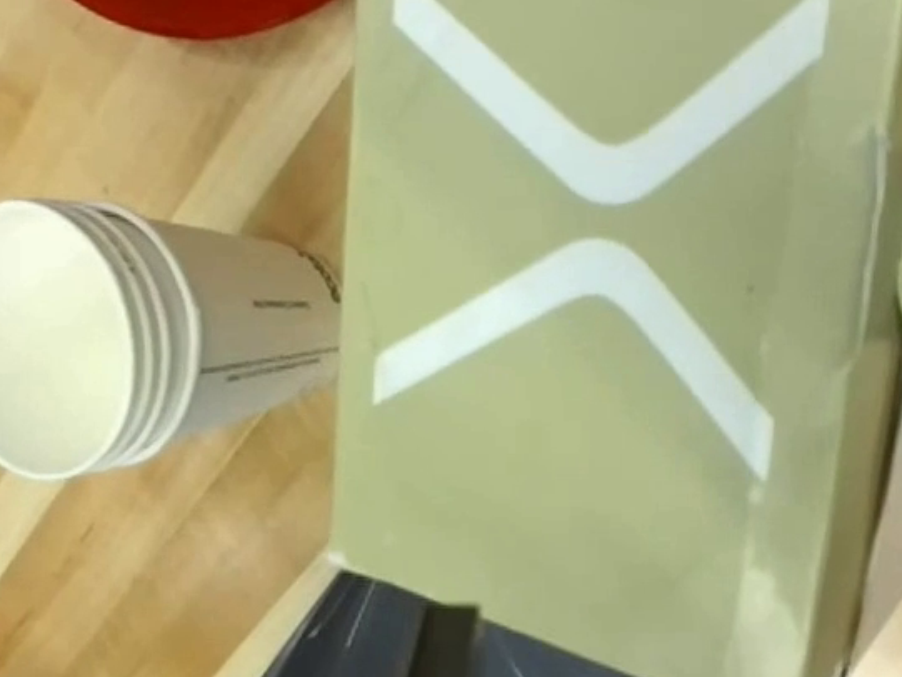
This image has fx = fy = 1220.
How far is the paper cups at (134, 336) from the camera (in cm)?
35.1
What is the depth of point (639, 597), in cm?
22.6
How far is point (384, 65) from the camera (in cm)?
23.2
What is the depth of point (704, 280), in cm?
20.8
